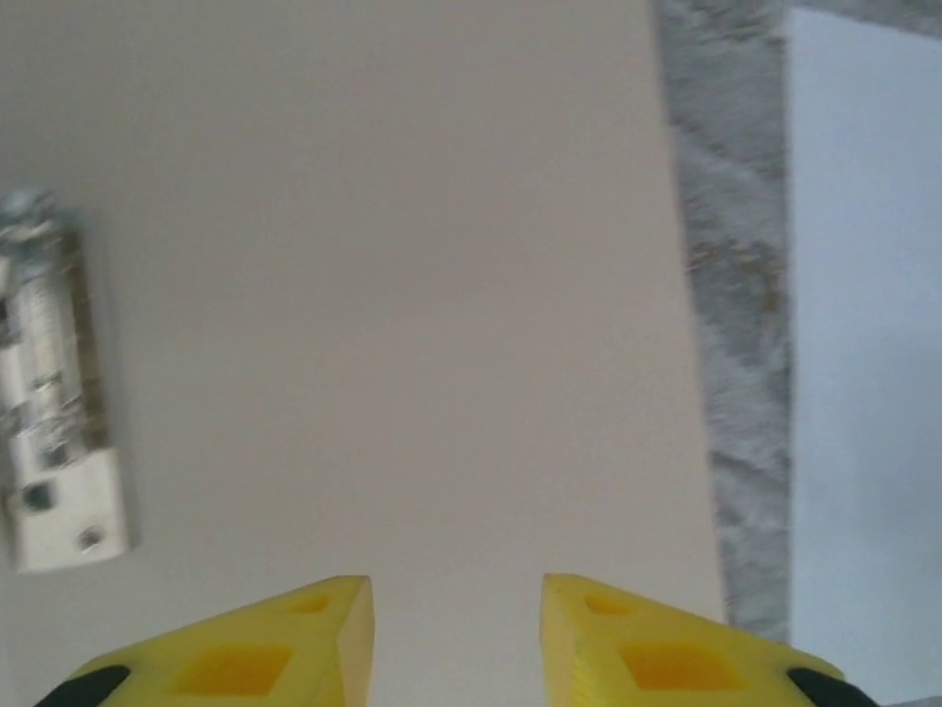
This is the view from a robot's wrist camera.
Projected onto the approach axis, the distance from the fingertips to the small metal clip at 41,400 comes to 8.2 centimetres.
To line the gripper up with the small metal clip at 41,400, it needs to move 11.7 centimetres to the left.
